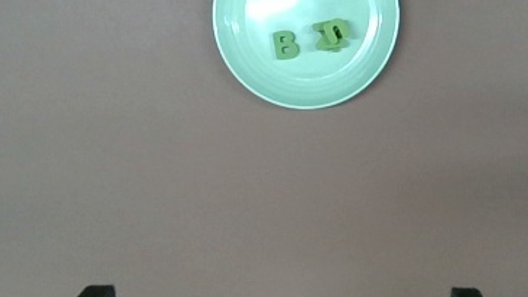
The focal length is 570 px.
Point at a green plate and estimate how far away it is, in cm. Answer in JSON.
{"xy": [305, 2], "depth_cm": 62.3}
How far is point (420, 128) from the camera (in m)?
0.64
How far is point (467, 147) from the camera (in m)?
0.63
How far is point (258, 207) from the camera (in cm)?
65.9
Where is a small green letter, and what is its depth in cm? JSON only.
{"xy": [286, 48], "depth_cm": 62.7}
